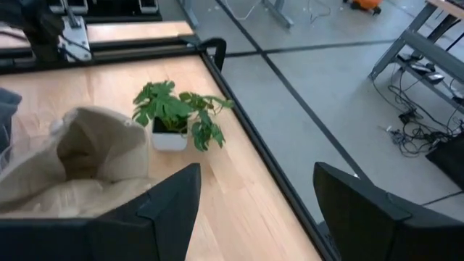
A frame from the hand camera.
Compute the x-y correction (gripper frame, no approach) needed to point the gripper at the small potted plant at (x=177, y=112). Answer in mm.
left 101 / down 49
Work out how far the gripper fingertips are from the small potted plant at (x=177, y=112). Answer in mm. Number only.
293
